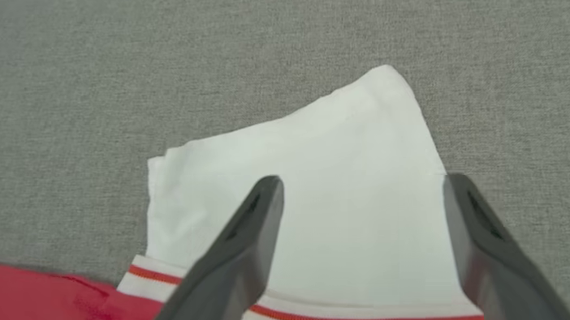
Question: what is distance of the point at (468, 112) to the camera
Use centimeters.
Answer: 17.8 centimeters

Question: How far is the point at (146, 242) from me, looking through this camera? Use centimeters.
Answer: 20.0 centimeters

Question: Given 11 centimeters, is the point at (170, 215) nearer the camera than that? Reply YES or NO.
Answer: NO

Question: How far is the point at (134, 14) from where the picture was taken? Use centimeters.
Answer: 25.8 centimeters

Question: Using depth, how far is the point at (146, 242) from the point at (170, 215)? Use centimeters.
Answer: 2.6 centimeters

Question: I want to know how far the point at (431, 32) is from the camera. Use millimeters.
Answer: 198 millimeters

